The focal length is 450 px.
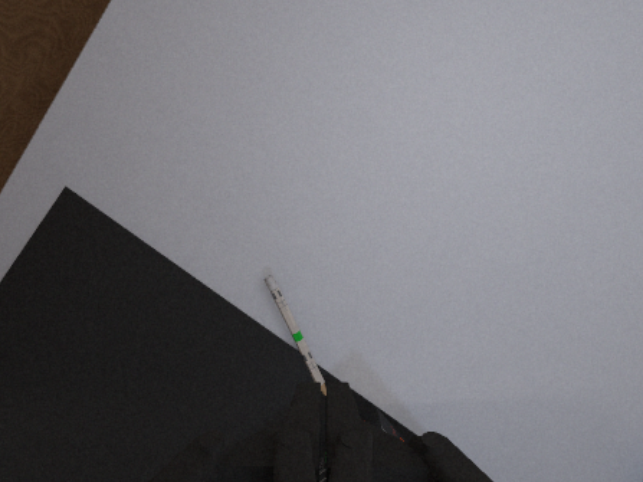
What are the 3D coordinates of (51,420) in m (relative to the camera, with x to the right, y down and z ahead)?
(-0.247, 0.164, 0.416)

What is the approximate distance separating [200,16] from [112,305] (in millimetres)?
254

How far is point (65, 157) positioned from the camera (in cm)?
37.6

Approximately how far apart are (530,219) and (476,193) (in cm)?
5.3

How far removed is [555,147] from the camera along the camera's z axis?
0.378 meters

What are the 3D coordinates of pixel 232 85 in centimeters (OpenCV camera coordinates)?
(-7.3, -12.7, 36.7)

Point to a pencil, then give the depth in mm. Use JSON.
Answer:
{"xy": [295, 333], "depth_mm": 395}

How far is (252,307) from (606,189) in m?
0.327

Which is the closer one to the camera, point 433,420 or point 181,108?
point 181,108

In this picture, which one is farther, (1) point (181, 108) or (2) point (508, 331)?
(2) point (508, 331)

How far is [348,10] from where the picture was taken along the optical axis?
35.7 centimetres

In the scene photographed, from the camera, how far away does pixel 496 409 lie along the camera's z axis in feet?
1.380

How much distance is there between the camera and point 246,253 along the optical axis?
39.2cm

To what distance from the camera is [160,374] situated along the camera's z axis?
16.09 inches

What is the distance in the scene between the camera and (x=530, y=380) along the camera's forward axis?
0.416 m

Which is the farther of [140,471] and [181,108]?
[140,471]

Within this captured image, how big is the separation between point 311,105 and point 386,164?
79 millimetres

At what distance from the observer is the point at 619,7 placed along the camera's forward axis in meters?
0.358
